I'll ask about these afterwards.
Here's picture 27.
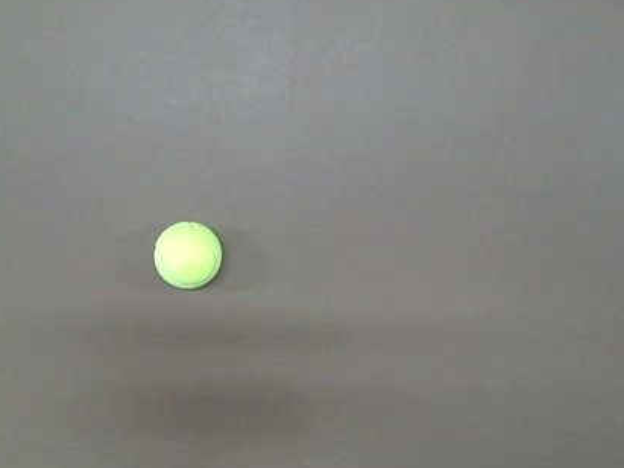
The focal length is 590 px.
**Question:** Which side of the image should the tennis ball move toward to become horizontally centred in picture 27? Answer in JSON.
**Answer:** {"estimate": "right"}

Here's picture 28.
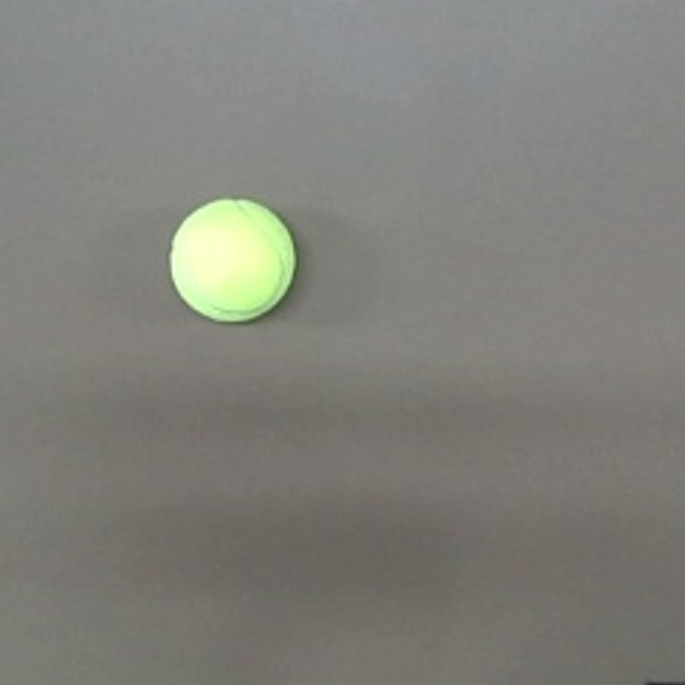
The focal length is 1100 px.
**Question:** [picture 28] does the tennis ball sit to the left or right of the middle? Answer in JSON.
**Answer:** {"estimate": "left"}

